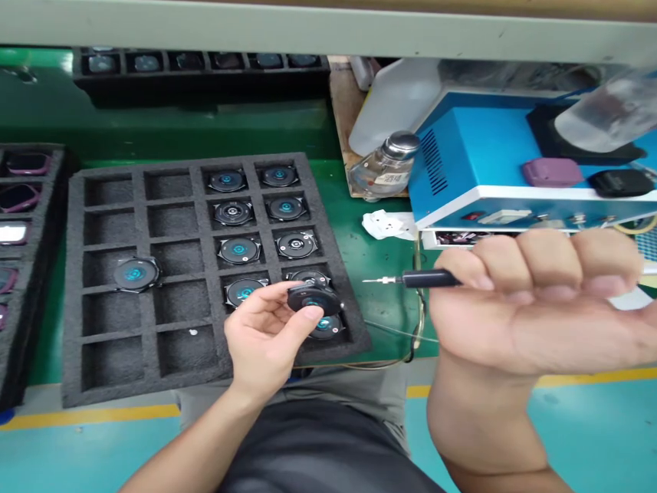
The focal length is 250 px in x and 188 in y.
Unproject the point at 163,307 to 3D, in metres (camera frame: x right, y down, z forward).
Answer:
(-0.192, 0.094, 0.256)

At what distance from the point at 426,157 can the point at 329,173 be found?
0.140m

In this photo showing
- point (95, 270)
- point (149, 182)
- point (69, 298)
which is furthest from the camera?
point (149, 182)

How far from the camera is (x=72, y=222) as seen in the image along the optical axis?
0.849 feet

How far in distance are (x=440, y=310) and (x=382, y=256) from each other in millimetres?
188

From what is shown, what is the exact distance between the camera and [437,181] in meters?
0.330

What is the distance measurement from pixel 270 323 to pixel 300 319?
50mm

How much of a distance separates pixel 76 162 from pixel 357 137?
41.4 centimetres

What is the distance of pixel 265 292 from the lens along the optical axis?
0.216m

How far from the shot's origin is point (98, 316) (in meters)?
0.238

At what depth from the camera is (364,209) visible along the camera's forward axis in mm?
399

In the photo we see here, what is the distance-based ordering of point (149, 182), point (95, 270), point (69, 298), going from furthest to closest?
1. point (149, 182)
2. point (95, 270)
3. point (69, 298)

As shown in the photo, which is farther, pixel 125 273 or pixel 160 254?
pixel 160 254

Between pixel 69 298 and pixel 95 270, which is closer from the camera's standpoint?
pixel 69 298

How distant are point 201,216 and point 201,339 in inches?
7.70

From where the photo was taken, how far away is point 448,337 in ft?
0.586

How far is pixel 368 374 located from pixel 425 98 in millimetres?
572

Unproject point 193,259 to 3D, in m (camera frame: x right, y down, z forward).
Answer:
(-0.170, 0.021, 0.289)

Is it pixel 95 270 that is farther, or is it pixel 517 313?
pixel 95 270

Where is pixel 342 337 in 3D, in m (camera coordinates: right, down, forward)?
(0.016, 0.142, 0.286)

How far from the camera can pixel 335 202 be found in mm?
394

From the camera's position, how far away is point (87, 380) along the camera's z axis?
0.665ft

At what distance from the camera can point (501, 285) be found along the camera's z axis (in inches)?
5.78
